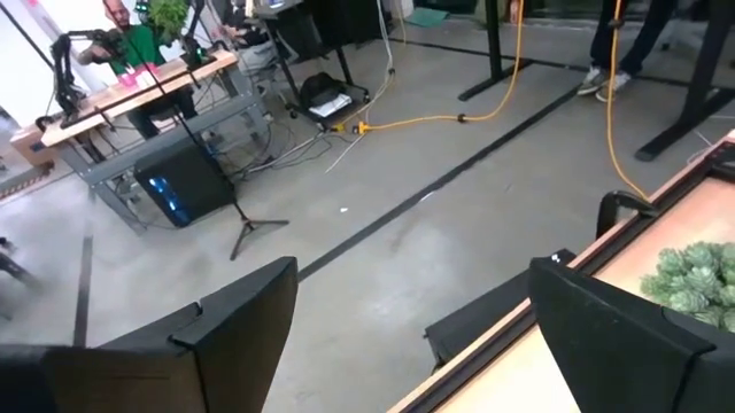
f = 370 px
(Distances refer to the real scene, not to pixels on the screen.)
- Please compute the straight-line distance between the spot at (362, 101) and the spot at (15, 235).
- About 310.4 cm apart.
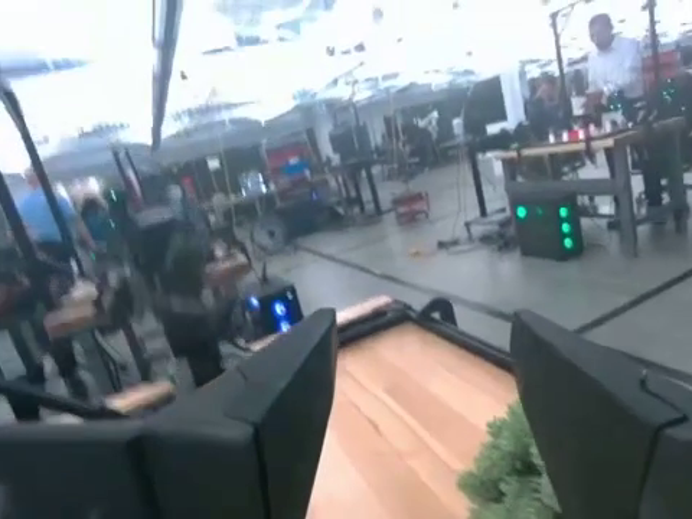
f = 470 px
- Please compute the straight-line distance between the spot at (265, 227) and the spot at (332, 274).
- About 108.0 cm apart.
